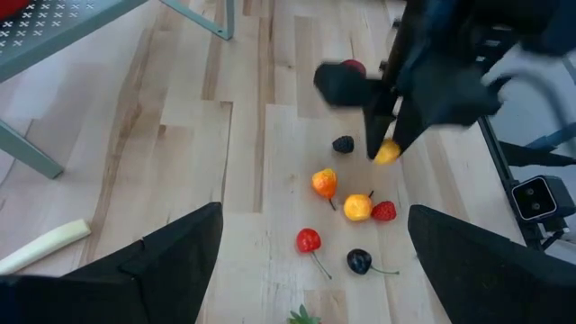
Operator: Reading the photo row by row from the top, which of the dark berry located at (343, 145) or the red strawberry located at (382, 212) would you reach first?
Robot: the dark berry
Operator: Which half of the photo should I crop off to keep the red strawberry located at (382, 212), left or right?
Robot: left
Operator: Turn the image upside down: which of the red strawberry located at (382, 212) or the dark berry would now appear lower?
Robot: the dark berry
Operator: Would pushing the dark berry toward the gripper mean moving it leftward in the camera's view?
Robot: yes
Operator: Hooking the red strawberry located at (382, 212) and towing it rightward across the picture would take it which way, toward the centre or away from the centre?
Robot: away from the centre
